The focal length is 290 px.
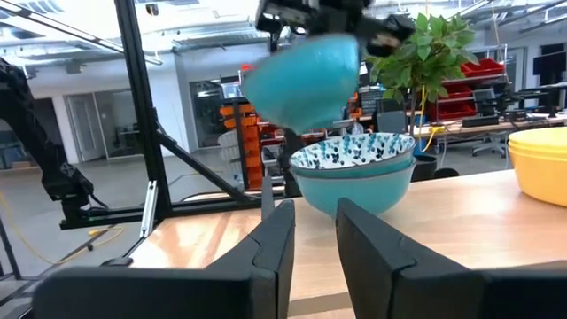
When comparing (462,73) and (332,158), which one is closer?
(332,158)

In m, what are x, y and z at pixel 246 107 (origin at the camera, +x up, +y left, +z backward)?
(0.553, 0.381, -2.881)

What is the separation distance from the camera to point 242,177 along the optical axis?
3.12m

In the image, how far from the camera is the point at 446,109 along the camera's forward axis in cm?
365.2

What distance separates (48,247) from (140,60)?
316.4 centimetres

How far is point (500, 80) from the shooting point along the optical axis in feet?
11.80

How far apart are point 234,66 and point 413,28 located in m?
5.19

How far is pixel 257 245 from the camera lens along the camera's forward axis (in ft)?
0.22

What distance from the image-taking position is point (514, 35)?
15.422 ft

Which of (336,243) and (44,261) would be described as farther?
(44,261)

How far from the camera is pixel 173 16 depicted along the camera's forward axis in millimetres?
4672

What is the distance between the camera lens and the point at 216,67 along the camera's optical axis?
5.15m

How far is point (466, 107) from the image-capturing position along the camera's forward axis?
363.5cm

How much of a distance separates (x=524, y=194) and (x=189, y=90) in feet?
17.64

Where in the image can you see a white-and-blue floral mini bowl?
(301, 80)

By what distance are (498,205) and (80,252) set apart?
3486mm

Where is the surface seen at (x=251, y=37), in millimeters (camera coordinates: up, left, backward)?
(2238, 599, -5103)

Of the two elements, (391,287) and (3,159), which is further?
(3,159)
